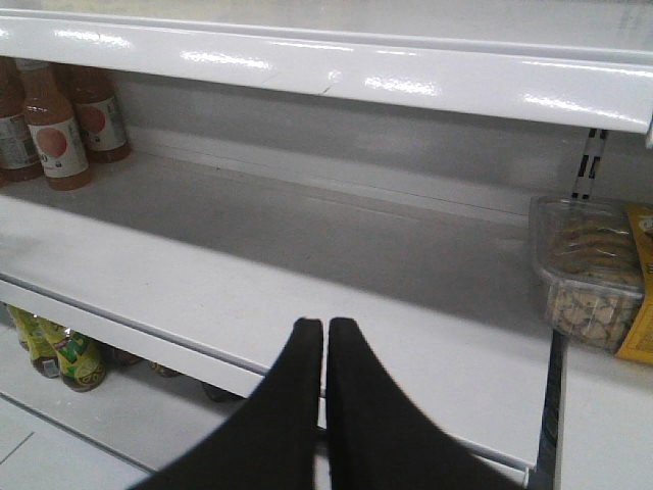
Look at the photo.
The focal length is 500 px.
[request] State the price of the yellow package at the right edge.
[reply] Can't tell from the photo
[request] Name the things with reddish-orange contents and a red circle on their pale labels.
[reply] Bottles of sauce
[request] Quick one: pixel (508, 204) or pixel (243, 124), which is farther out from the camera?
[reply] Pixel (243, 124)
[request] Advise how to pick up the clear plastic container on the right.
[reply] Grip it gently by its sides and keep it level so the thin plastic isn't crushed.
